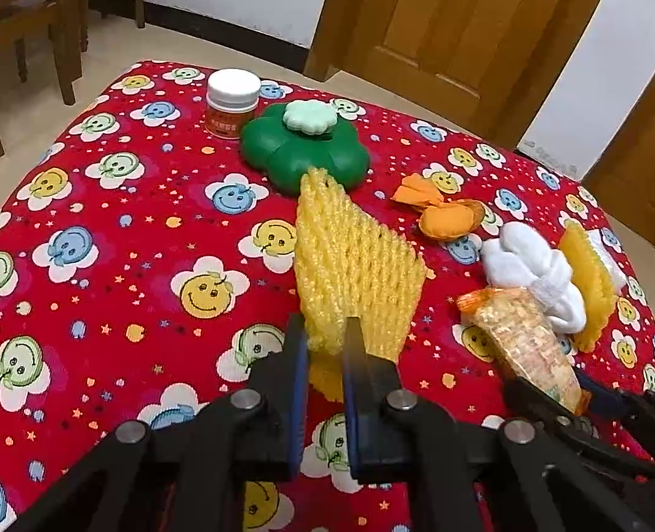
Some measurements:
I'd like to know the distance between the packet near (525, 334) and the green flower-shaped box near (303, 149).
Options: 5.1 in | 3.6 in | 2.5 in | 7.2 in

7.2 in

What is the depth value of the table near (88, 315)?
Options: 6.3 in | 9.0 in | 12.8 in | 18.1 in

6.3 in

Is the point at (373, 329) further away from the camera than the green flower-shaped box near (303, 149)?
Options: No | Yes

No

